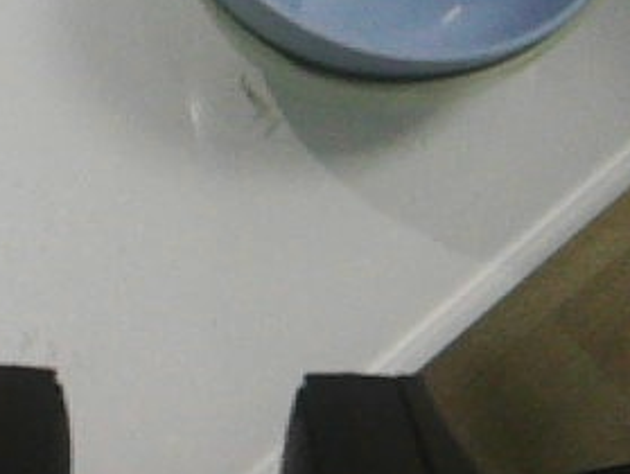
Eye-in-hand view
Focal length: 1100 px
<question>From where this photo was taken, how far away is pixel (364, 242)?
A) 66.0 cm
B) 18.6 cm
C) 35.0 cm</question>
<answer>C</answer>
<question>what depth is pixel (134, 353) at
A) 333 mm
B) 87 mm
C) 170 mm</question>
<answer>A</answer>
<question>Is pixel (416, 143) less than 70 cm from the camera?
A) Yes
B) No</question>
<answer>A</answer>
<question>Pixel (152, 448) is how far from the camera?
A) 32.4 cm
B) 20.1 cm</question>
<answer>A</answer>
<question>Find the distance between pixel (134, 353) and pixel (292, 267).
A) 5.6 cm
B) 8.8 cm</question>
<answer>A</answer>
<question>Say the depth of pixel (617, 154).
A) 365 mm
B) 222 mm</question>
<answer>A</answer>
